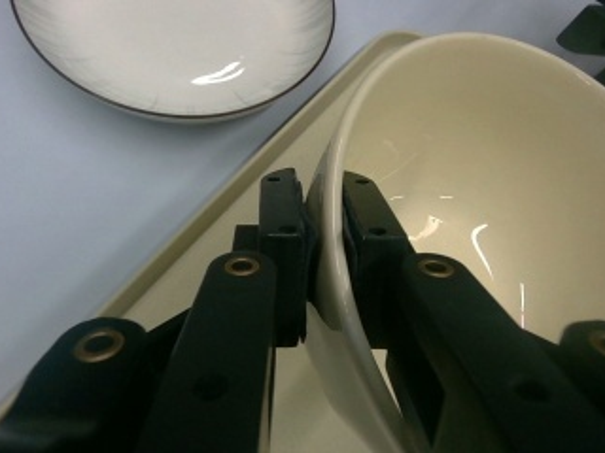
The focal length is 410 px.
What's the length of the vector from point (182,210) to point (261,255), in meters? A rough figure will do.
0.16 m
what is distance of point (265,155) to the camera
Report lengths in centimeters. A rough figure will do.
23 cm
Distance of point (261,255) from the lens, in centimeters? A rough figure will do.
8 cm
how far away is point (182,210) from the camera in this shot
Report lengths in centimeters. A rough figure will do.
22 cm
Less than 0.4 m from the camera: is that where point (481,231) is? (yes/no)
yes
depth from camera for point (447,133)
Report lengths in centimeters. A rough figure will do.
16 cm
